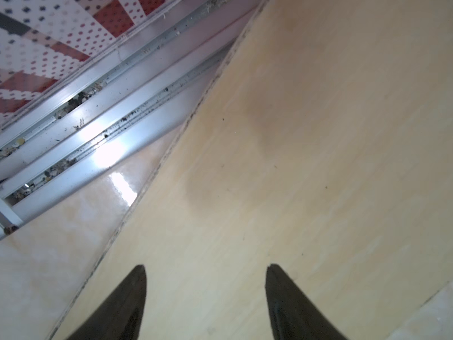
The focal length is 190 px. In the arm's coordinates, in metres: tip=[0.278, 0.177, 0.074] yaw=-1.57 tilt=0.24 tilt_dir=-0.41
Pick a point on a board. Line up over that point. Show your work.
Board: pixel (314, 174)
Spot straight below the gripper: (197, 214)
Gap right in the image ≈ 0.094 m
Gap up in the image ≈ 0.030 m
Image right, in the arm's axes = (cos(yaw), sin(yaw)) = (cos(-1.57), sin(-1.57)) = (0.001, -1.000)
Image up, in the arm's axes = (-sin(yaw), cos(yaw)) = (1.000, 0.001)
Move = gap right × image right + gap up × image up = 0.094 × (0.001, -1.000) + 0.030 × (1.000, 0.001) = (0.030, -0.094) m
Goal = tip + move = (0.278, 0.177) + (0.030, -0.094) = (0.308, 0.083) m
Length of the move = √(0.030² + (-0.094)²) = 0.099 m
Lined up before the move (within 0.02 m)? 0.099 ≥ 0.02, so no
